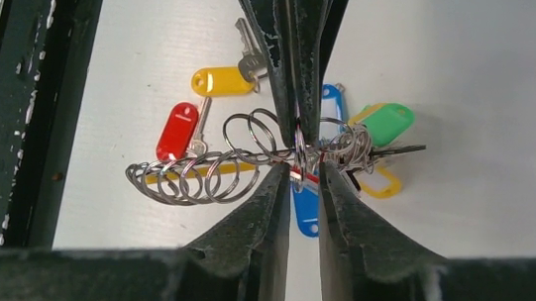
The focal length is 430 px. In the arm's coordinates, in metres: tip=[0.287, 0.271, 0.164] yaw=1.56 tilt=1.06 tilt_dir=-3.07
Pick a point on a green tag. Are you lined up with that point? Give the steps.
Green tag: at (389, 120)
Going straight down, the gripper lands at: (335, 183)
Error right in the image ≈ 0.039 m
Error up in the image ≈ 0.041 m
Image right, in the arm's axes = (cos(yaw), sin(yaw)) = (cos(1.56), sin(1.56)) = (0.011, 1.000)
Image up, in the arm's axes = (-sin(yaw), cos(yaw)) = (-1.000, 0.011)
Move = error right * image right + error up * image up = 0.039 * (0.011, 1.000) + 0.041 * (-1.000, 0.011) = (-0.041, 0.039) m
Target = tip + move = (0.287, 0.271) + (-0.041, 0.039) = (0.246, 0.310) m
Distance to move = sqrt((-0.041)^2 + 0.039^2) = 0.057 m
Lined up (within 0.02 m)? 0.057 >= 0.02, so no
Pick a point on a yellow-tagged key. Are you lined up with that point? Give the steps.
Yellow-tagged key: at (218, 82)
Going straight down, the gripper lands at: (335, 183)
Error right in the image ≈ -0.087 m
Error up in the image ≈ 0.075 m
Image right, in the arm's axes = (cos(yaw), sin(yaw)) = (cos(1.56), sin(1.56)) = (0.011, 1.000)
Image up, in the arm's axes = (-sin(yaw), cos(yaw)) = (-1.000, 0.011)
Move = error right * image right + error up * image up = -0.087 * (0.011, 1.000) + 0.075 * (-1.000, 0.011) = (-0.076, -0.086) m
Target = tip + move = (0.287, 0.271) + (-0.076, -0.086) = (0.211, 0.185) m
Distance to move = sqrt((-0.076)^2 + (-0.086)^2) = 0.115 m
Lined up (within 0.02 m)? 0.115 >= 0.02, so no
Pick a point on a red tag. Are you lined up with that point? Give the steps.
Red tag: at (179, 127)
Going straight down, the gripper lands at: (335, 183)
Error right in the image ≈ -0.116 m
Error up in the image ≈ 0.042 m
Image right, in the arm's axes = (cos(yaw), sin(yaw)) = (cos(1.56), sin(1.56)) = (0.011, 1.000)
Image up, in the arm's axes = (-sin(yaw), cos(yaw)) = (-1.000, 0.011)
Move = error right * image right + error up * image up = -0.116 * (0.011, 1.000) + 0.042 * (-1.000, 0.011) = (-0.043, -0.116) m
Target = tip + move = (0.287, 0.271) + (-0.043, -0.116) = (0.244, 0.155) m
Distance to move = sqrt((-0.043)^2 + (-0.116)^2) = 0.124 m
Lined up (within 0.02 m)? 0.124 >= 0.02, so no
